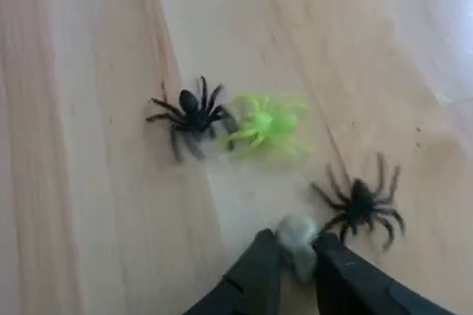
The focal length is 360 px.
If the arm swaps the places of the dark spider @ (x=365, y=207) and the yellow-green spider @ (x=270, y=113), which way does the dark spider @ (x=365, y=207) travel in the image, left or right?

left

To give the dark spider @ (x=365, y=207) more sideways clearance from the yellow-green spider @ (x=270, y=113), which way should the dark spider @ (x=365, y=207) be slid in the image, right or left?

right

